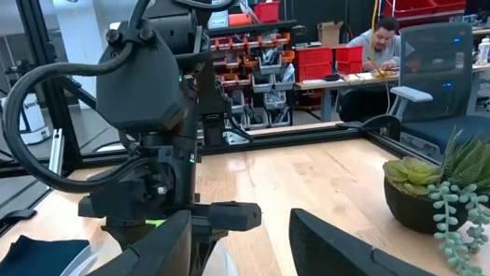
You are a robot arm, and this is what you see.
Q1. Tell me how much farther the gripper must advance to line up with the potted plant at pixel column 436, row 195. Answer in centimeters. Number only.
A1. 21

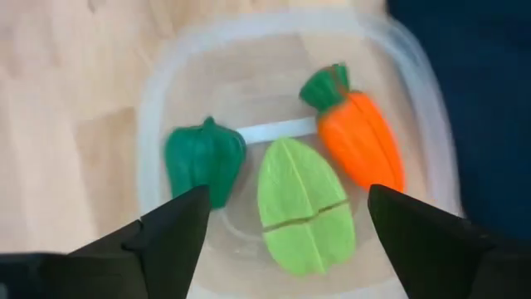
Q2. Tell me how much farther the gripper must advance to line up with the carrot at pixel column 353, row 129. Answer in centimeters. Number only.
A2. 5

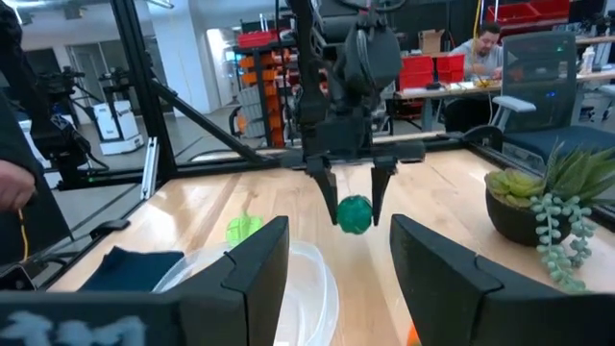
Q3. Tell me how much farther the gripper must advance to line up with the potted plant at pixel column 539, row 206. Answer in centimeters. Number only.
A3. 21

